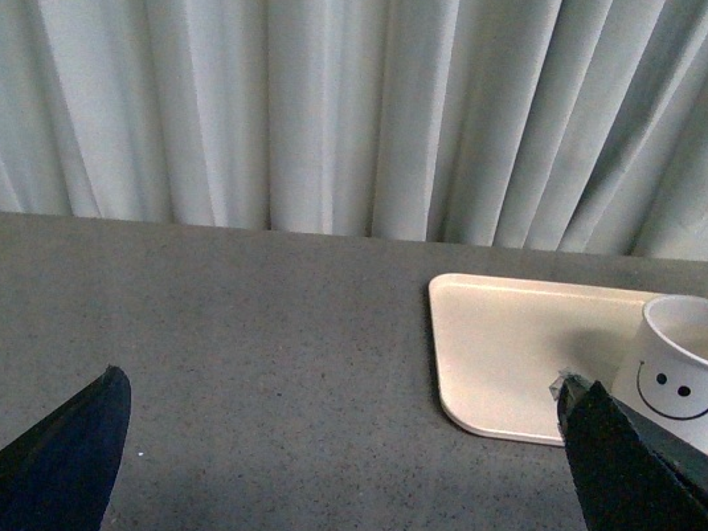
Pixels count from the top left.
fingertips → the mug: 376 millimetres.
